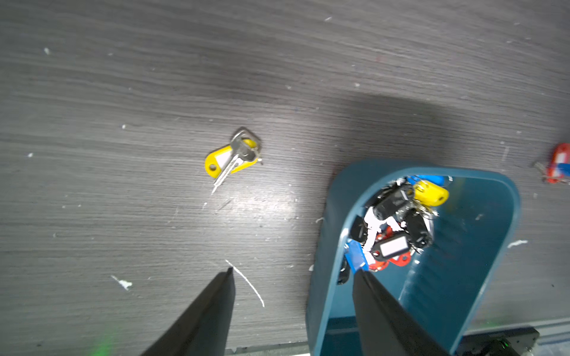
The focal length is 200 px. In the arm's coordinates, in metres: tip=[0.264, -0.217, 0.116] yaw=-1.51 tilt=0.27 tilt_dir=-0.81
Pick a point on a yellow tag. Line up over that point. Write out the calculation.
Yellow tag: pixel (216, 160)
Going straight down, the gripper lands at: (266, 195)
Offset right in the image: about -0.042 m
Offset up in the image: about 0.036 m
Image right, in the arm's axes = (cos(yaw), sin(yaw)) = (cos(-1.51), sin(-1.51)) = (0.061, -0.998)
Image up, in the arm's axes = (-sin(yaw), cos(yaw)) = (0.998, 0.061)
Move = offset right * image right + offset up * image up = -0.042 * (0.061, -0.998) + 0.036 * (0.998, 0.061) = (0.033, 0.044) m
Target = tip + move = (0.264, -0.217) + (0.033, 0.044) = (0.297, -0.173) m
Length of the move = sqrt(0.033^2 + 0.044^2) = 0.055 m
Already lined up (within 0.02 m)? 0.055 >= 0.02, so no
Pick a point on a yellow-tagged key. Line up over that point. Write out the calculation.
Yellow-tagged key: pixel (432, 195)
Going straight down, the gripper lands at: (266, 195)
Offset right in the image: about 0.176 m
Offset up in the image: about -0.010 m
Image right, in the arm's axes = (cos(yaw), sin(yaw)) = (cos(-1.51), sin(-1.51)) = (0.061, -0.998)
Image up, in the arm's axes = (-sin(yaw), cos(yaw)) = (0.998, 0.061)
Move = offset right * image right + offset up * image up = 0.176 * (0.061, -0.998) + (-0.010) * (0.998, 0.061) = (0.001, -0.176) m
Target = tip + move = (0.264, -0.217) + (0.001, -0.176) = (0.265, -0.393) m
Length of the move = sqrt(0.001^2 + (-0.176)^2) = 0.176 m
Already lined up (within 0.02 m)? 0.176 >= 0.02, so no
